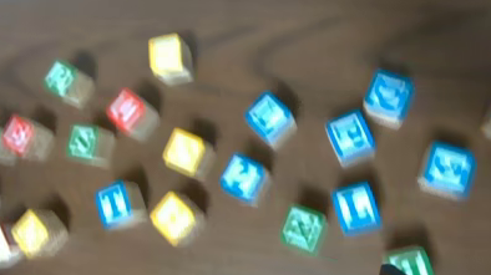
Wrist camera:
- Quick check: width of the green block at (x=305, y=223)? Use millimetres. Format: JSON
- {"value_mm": 31}
